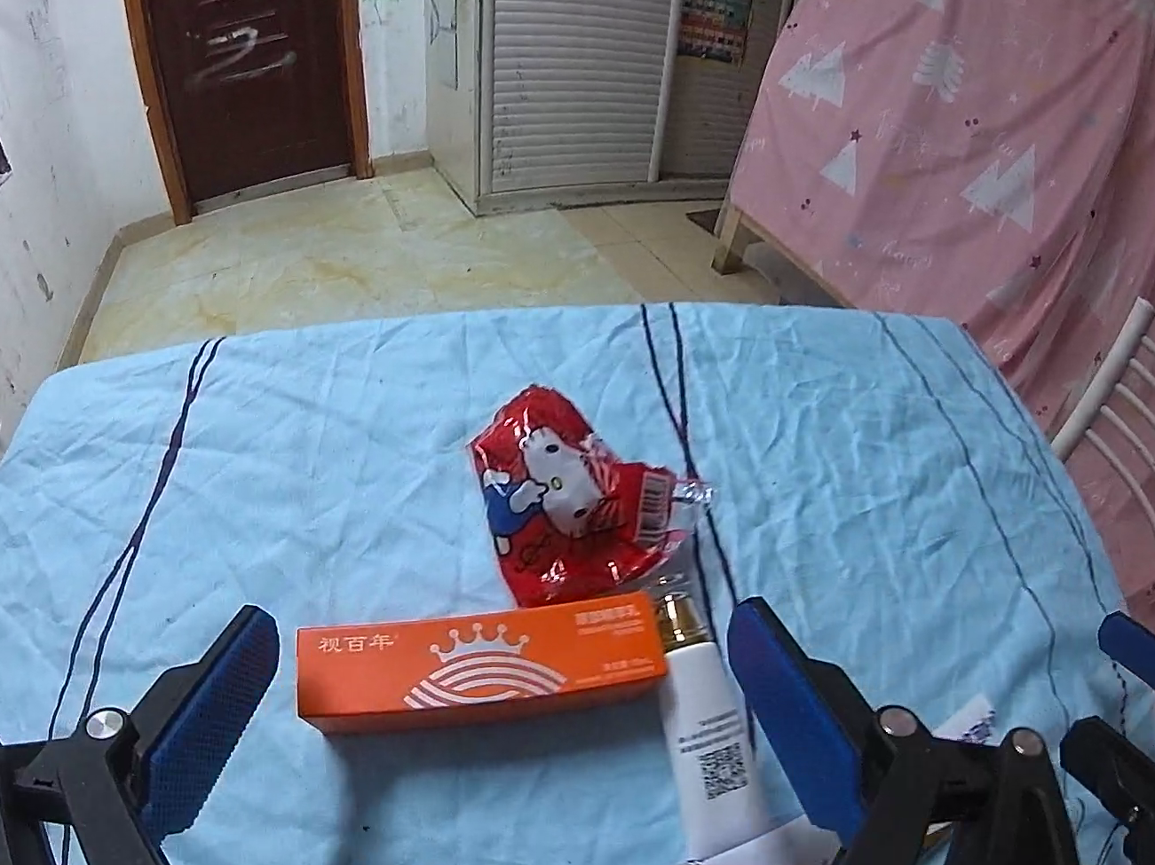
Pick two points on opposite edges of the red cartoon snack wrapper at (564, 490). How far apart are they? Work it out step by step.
True size ≈ 4.8 cm
Edge pixels: (487, 513), (649, 466)
Size in pixels = √((649 - 487)² + (513 - 466)²) = 169 px
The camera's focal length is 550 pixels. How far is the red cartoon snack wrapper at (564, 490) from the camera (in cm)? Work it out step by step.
Distance from the camera = focal length · true size / size in pixels = 550 · 4.8 / 169 = 15.6 cm
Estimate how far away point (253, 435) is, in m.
0.196
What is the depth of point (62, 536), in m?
0.161
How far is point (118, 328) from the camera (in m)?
1.468
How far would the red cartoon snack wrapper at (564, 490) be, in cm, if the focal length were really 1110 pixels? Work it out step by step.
Distance from the camera = focal length · true size / size in pixels = 1110 · 4.8 / 169 = 31.5 cm
